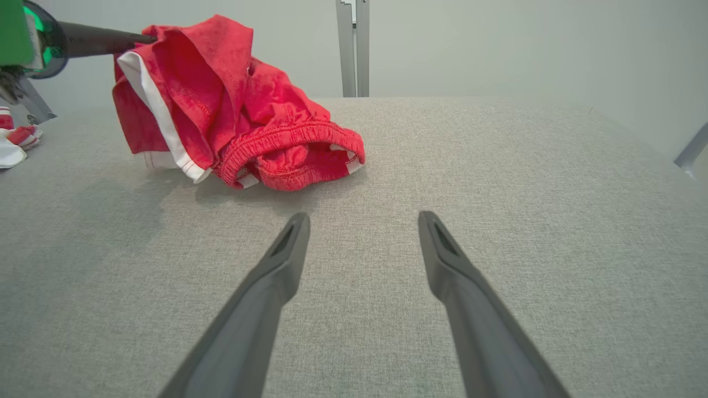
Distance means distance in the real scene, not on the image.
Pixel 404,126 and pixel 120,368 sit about 37.4 centimeters from each other.
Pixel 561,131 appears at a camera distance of 36.8 centimeters.
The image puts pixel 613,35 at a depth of 61.8 centimeters.
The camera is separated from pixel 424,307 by 20.1 centimeters.
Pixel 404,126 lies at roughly 37.5 centimeters from the camera.
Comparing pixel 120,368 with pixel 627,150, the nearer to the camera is pixel 120,368.
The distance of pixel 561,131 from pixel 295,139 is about 36.1 centimeters.
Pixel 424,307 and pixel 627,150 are 35.6 centimeters apart.
